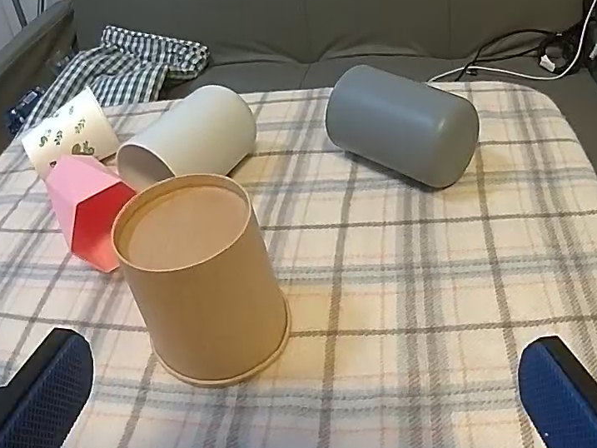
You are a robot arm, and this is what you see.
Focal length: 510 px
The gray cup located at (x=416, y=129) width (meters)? 0.066 m
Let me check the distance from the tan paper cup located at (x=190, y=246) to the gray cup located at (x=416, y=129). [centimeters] 18.2 cm
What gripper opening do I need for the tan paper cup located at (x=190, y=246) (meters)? 0.068 m
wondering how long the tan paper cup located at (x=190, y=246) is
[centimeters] 11.5 cm
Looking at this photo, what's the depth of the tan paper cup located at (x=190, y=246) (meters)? 0.238 m
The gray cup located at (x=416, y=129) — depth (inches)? 13.6 in
